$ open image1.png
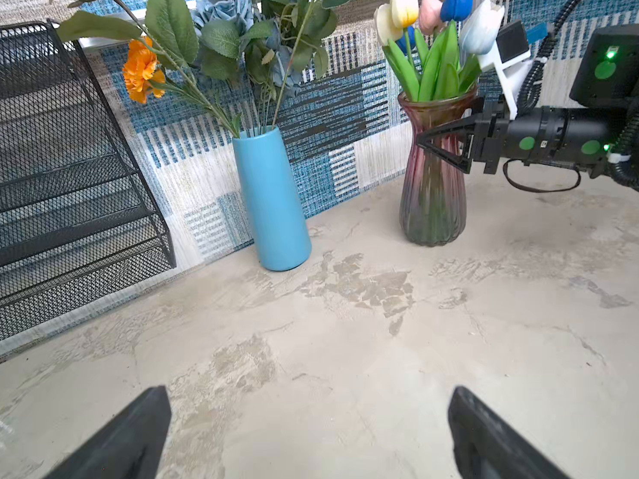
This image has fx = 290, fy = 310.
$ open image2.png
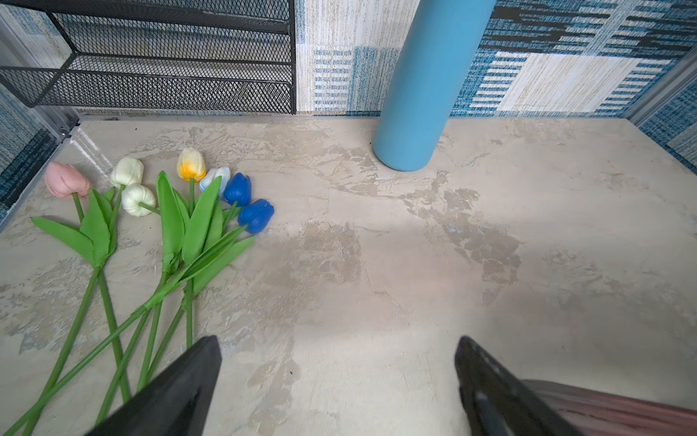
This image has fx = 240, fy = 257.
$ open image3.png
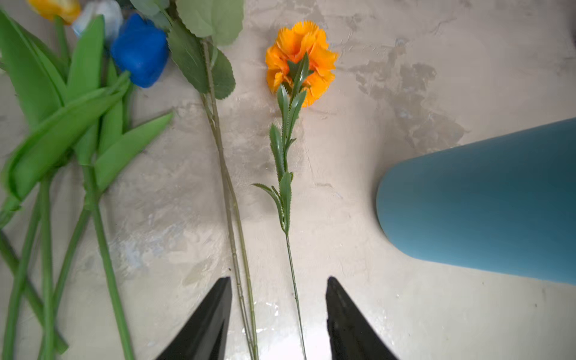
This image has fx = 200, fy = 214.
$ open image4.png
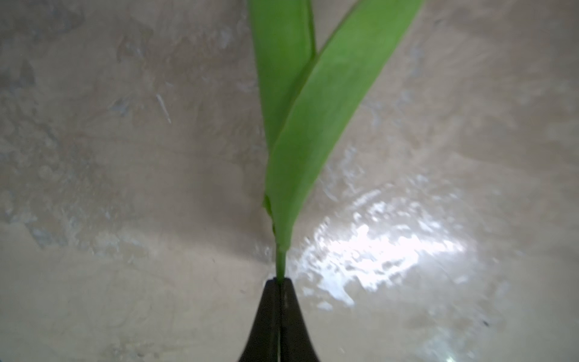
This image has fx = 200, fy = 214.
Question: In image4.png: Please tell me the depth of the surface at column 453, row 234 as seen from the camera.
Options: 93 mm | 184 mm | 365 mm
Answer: 93 mm

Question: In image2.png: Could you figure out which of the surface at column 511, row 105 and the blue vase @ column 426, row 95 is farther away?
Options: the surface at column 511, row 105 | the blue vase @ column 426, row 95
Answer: the surface at column 511, row 105

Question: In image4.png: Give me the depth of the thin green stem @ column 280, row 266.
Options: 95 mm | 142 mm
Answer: 95 mm

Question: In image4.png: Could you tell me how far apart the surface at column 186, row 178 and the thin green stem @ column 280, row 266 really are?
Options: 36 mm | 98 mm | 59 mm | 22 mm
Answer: 59 mm

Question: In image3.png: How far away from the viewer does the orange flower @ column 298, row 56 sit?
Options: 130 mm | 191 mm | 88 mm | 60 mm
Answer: 191 mm

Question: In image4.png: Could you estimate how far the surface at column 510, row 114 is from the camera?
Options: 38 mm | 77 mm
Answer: 77 mm

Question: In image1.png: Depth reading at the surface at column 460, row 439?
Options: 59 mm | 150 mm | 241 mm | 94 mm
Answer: 94 mm

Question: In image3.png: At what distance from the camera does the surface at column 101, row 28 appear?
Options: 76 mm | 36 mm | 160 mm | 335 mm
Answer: 160 mm

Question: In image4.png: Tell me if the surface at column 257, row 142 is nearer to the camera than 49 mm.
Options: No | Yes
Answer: No

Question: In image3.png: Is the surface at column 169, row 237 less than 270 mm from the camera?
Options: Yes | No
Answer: Yes

